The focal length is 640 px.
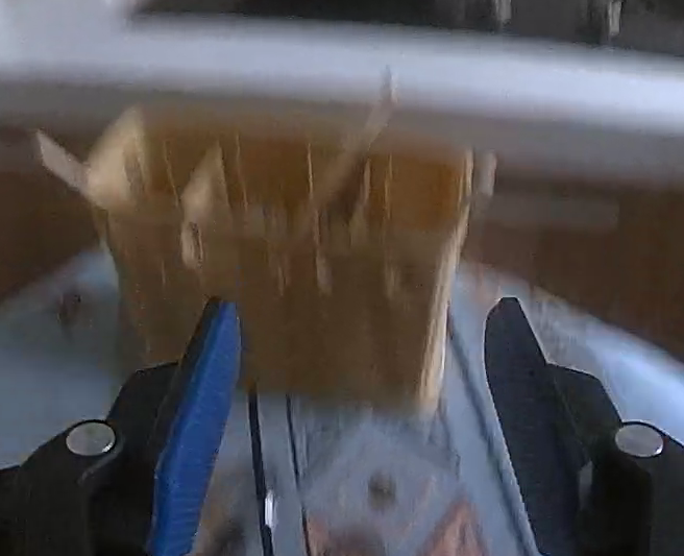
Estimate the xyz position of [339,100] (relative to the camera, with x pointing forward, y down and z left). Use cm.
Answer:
(43.0, -12.2, 0.2)

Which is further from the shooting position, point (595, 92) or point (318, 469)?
point (595, 92)

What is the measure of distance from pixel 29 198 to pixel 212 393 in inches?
22.12

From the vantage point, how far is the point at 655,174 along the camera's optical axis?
1.413ft

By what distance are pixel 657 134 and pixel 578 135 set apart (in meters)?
0.060

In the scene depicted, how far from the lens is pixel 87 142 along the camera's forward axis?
19.84 inches

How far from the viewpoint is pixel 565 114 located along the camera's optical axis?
0.411 m

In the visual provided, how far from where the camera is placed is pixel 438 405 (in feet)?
1.255

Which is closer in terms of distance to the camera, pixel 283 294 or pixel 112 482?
pixel 112 482

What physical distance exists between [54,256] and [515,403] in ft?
2.070

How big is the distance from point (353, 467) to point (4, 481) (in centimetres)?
29.7

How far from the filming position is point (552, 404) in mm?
94

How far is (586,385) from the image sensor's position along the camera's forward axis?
95mm

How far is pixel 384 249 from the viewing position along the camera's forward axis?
10.98 inches

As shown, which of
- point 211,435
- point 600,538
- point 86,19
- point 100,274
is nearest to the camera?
point 600,538

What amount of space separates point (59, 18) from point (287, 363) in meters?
0.399

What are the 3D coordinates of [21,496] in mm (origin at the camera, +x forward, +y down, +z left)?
(71, 29, 40)

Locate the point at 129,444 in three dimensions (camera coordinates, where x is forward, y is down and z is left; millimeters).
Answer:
(83, 24, 29)

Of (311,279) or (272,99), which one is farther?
(272,99)

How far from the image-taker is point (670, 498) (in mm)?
70

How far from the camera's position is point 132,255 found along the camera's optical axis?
0.329 metres

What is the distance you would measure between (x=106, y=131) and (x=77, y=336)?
17.4 centimetres

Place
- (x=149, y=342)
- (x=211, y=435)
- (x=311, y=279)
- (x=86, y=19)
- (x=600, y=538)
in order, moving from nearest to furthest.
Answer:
(x=600, y=538)
(x=211, y=435)
(x=311, y=279)
(x=149, y=342)
(x=86, y=19)
